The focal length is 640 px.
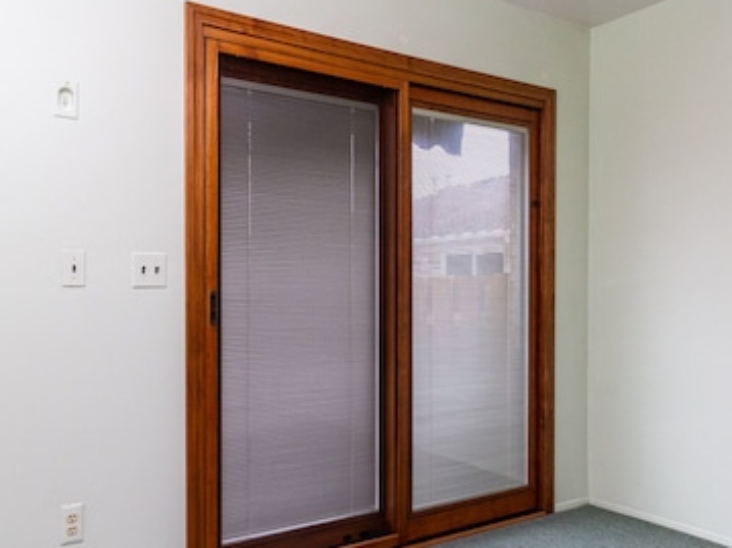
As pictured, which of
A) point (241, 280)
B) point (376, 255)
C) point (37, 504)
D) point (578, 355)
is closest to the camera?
point (37, 504)

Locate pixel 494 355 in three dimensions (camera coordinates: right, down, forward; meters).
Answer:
(0.61, 0.41, 3.30)

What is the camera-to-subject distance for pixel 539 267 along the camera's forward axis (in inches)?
134

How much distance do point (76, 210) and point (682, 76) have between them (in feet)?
9.24

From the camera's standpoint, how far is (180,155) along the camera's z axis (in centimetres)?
219

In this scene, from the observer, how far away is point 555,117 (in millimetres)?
3508

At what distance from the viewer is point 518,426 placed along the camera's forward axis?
11.1 feet

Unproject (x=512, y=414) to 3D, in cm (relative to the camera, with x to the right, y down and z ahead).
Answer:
(72, 72, 336)

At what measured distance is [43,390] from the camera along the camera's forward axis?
186cm

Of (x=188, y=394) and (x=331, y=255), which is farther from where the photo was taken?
(x=331, y=255)

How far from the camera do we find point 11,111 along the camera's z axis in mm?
1847

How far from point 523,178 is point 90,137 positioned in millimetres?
2196

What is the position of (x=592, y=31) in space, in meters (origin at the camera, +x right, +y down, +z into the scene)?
(1.15, -1.26, 3.70)

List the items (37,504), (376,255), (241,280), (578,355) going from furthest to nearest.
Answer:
(578,355)
(376,255)
(241,280)
(37,504)

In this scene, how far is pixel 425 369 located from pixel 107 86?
1.81 metres

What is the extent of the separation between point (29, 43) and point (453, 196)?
1926 mm

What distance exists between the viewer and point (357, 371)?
277 centimetres

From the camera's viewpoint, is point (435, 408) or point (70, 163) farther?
point (435, 408)

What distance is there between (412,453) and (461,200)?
120cm

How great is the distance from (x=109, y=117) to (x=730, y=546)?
3.14 metres

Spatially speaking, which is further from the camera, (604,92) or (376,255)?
(604,92)

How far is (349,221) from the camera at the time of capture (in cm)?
275

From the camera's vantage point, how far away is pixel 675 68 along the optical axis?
11.0 feet
